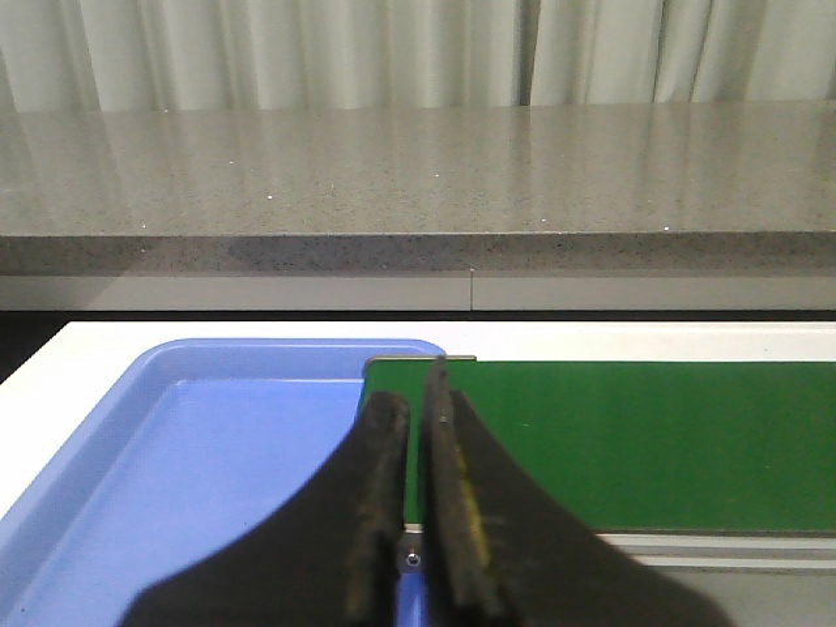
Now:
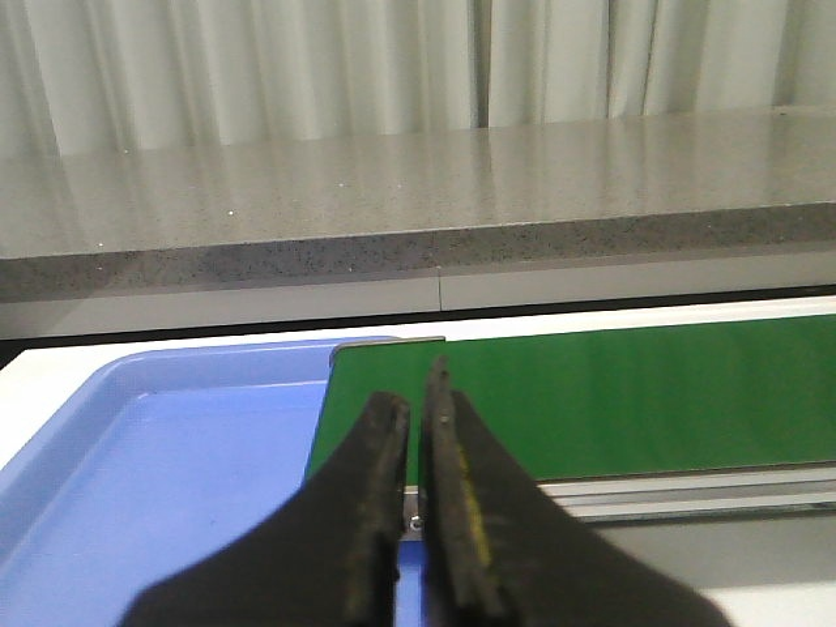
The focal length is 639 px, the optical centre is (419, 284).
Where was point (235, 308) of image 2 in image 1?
[271, 296]
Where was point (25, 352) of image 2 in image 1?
[69, 324]
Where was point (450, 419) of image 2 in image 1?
on the gripper
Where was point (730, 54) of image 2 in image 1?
[788, 43]
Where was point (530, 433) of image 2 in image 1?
[555, 474]
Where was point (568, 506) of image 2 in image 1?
hidden
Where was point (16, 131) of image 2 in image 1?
[59, 84]
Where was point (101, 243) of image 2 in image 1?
[143, 224]
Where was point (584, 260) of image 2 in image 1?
[618, 272]
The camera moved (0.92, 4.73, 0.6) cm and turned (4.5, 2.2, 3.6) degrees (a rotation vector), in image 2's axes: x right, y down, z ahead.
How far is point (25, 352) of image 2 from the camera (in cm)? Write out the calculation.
In image 1: (69, 324)
Lens distortion: small
Corrected for the turn = (69, 324) rotated by (-4.5, -2.2, -3.6) degrees = (38, 400)
Disparity in y = 400 - 352 = 48 px
Pixels from centre = 400 - 284 = 116 px
Depth = (focal length * move down - pixels from centre * move ahead) / disparity = (639 * 4.73 - 116 * 0.6) / 48 = (3022.47 - 69.6) / 48 = 2952.87 / 48 = 61.5 cm
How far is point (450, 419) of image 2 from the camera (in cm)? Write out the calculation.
In image 1: it moves with the camera, so can't triangulate
Depth by eye: about 10.2 cm
